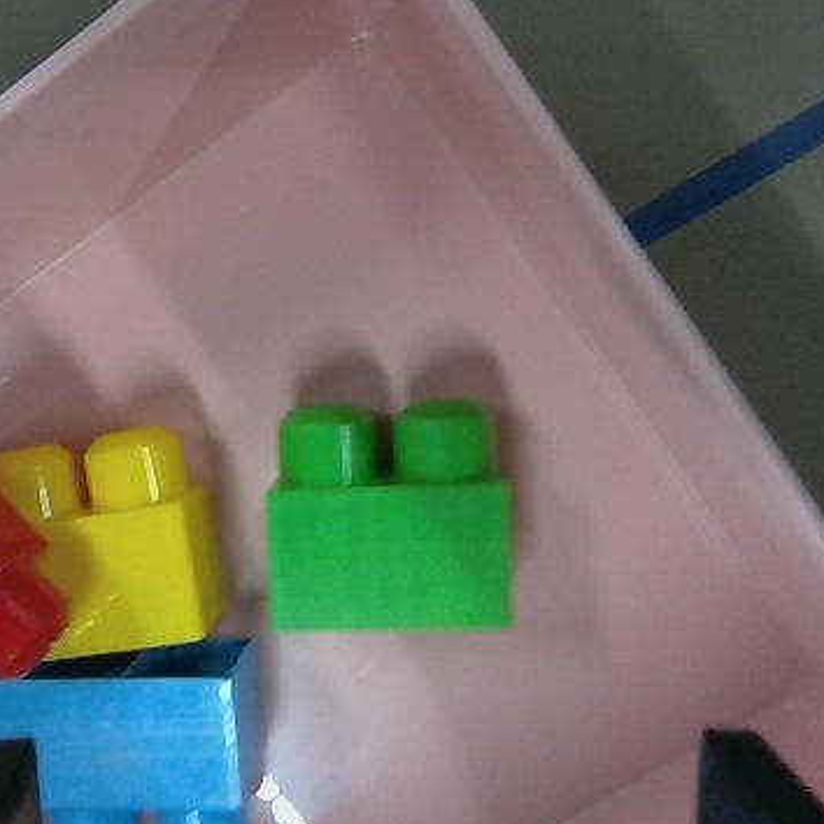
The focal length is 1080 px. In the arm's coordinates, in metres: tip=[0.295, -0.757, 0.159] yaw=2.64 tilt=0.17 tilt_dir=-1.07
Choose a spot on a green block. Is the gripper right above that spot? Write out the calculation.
Green block: pixel (378, 545)
Where the gripper would land: (397, 585)
Gap right in the image ≈ -0.004 m
Gap up in the image ≈ 0.010 m
Image right, in the arm's axes = (cos(yaw), sin(yaw)) = (cos(2.64), sin(2.64)) = (-0.877, 0.481)
Image up, in the arm's axes = (-sin(yaw), cos(yaw)) = (-0.481, -0.877)
Move = gap right × image right + gap up × image up = -0.004 × (-0.877, 0.481) + 0.010 × (-0.481, -0.877) = (-0.001, -0.011) m
New position = tip + move = (0.295, -0.757) + (-0.001, -0.011) = (0.294, -0.768) m
Distance to move = √((-0.001)² + (-0.011)²) = 0.011 m
Lined up (within 0.02 m)? 0.011 < 0.02, so yes
